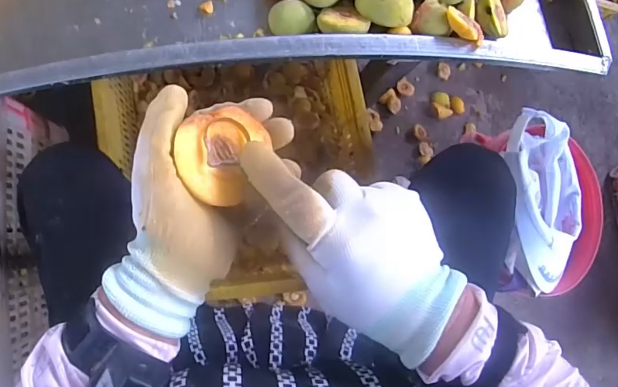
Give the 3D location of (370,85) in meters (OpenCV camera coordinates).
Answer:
(0.104, -0.169, 0.745)

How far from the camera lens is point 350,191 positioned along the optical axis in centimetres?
27.7

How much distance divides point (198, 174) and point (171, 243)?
4.4 centimetres

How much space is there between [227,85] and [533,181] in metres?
0.516

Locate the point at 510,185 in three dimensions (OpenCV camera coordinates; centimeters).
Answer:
(23.7, -1.5, 51.6)

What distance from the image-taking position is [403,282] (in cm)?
26.1

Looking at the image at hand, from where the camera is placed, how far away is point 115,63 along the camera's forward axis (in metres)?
0.413

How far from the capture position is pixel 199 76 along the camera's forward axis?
2.756 feet

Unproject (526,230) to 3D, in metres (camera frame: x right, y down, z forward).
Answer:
(0.306, 0.039, 0.606)

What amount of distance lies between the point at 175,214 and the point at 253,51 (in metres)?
0.226

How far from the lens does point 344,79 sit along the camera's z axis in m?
0.655

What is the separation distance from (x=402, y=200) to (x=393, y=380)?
117mm

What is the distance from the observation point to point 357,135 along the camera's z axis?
0.644 m

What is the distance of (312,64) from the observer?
820 millimetres

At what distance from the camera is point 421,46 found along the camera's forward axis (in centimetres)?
46.3

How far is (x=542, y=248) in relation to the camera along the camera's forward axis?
2.030 feet
